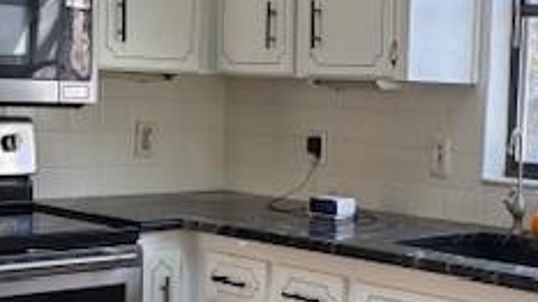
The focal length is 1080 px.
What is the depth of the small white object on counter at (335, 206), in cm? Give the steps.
Edges: (308, 204), (357, 209)
Actual size ≈ 15.1 cm
Apparent size = √((357 - 308)² + (209 - 204)²) = 49 px
Depth = focal length · actual size / apparent size = 1080 · 15.1 / 49 = 332.8 cm
